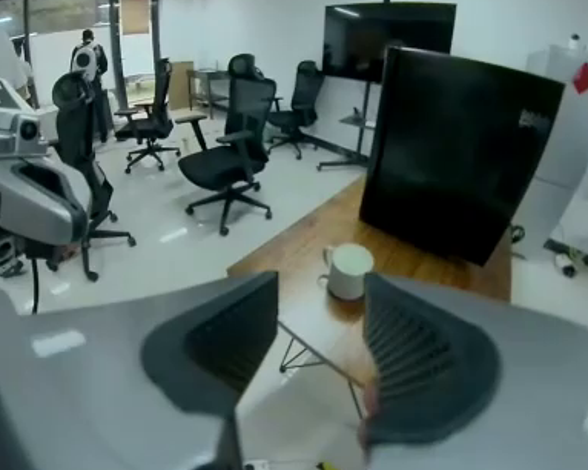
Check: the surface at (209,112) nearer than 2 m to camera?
no
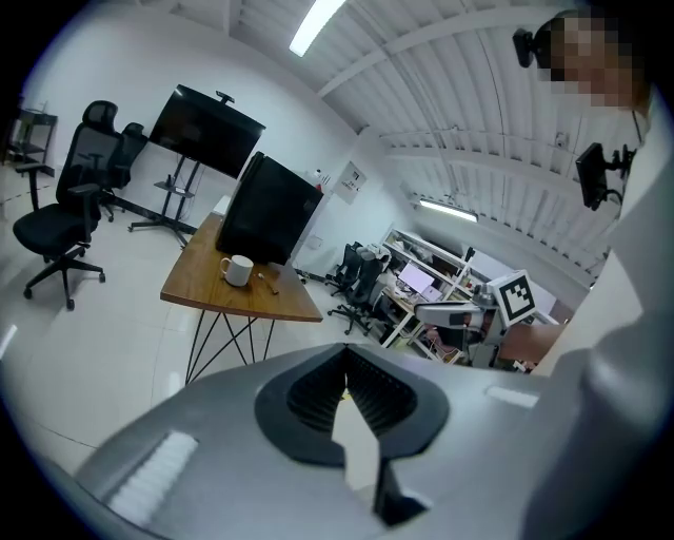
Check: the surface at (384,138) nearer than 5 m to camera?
yes
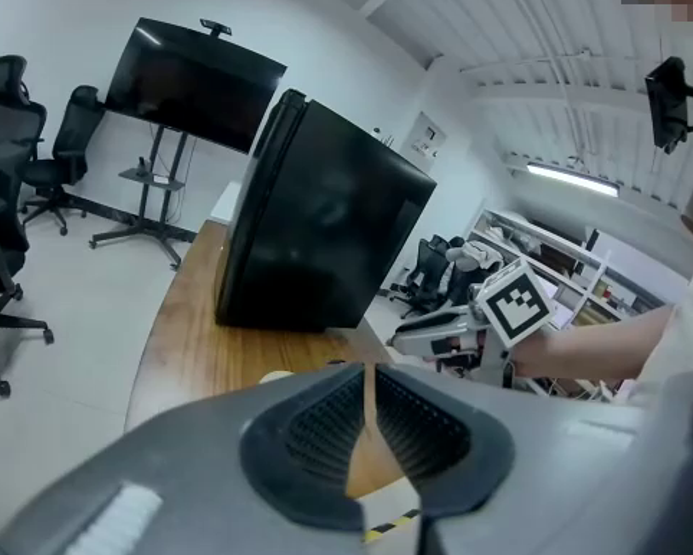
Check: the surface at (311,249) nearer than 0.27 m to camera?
no
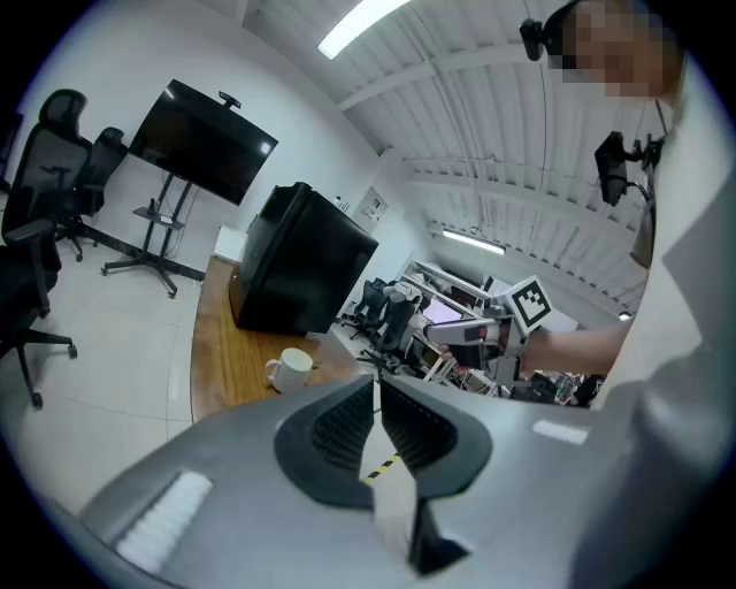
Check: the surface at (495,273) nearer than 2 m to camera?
no
